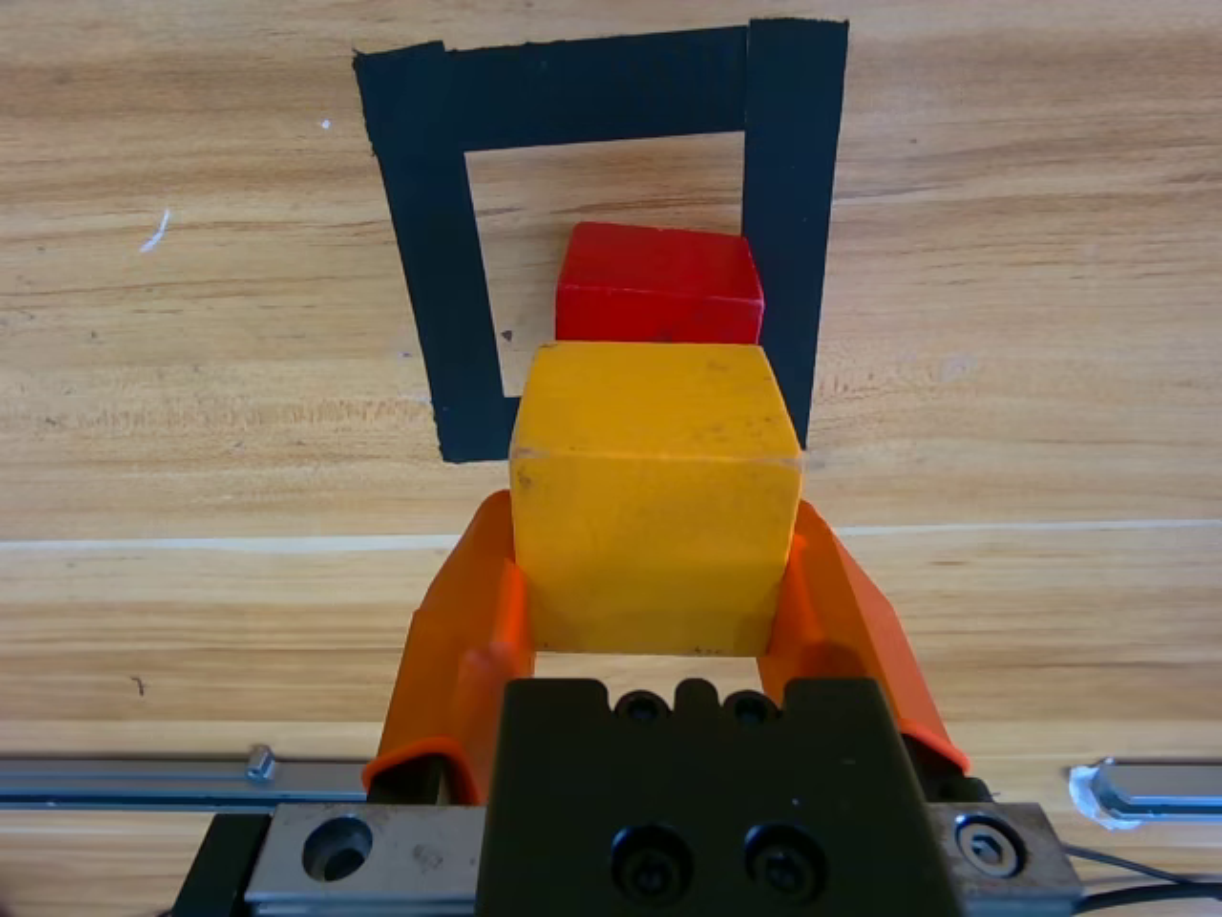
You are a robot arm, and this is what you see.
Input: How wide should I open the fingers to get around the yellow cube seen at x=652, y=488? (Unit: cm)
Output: 4.2
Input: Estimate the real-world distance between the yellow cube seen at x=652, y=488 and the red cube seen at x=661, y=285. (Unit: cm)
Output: 5.1
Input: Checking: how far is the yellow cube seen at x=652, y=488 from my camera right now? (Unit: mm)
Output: 111
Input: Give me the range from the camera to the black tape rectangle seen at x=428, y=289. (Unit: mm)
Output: 186
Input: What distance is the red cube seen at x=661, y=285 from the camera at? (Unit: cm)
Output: 14.4
